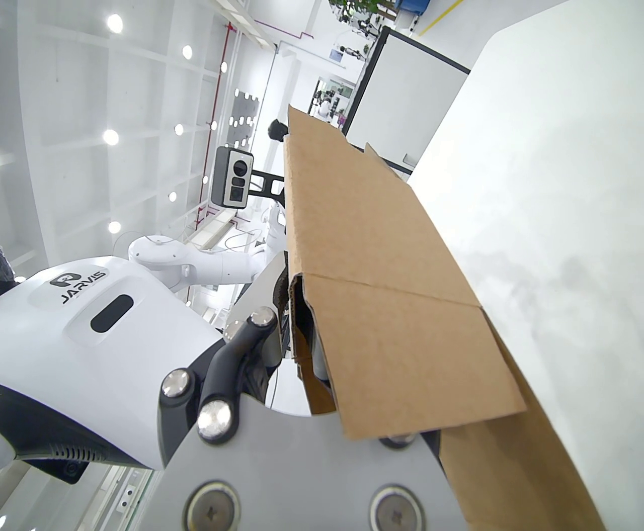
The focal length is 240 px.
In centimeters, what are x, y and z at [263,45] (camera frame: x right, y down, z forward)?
(-120.0, -530.9, 574.7)

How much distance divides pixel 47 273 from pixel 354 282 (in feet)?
1.50

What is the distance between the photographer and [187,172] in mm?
5642

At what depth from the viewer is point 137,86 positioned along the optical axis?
3842 mm

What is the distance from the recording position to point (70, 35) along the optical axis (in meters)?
2.65

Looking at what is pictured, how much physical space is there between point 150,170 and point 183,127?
1.23 m

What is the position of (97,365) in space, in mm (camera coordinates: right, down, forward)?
(-257, 128, 279)

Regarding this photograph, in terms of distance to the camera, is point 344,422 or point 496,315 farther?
point 496,315

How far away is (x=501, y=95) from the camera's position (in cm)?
40.8

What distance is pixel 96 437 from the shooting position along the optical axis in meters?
0.27

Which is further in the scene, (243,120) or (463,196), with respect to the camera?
(243,120)

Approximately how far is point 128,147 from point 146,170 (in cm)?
58.7

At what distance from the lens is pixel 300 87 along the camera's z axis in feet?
19.22

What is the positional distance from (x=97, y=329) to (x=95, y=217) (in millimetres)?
4989

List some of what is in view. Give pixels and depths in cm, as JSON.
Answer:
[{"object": "carton", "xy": [372, 261], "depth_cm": 9.6}]

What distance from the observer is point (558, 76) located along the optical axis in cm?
29.2

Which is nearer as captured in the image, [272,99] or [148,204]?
[148,204]

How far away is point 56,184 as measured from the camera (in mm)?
3186
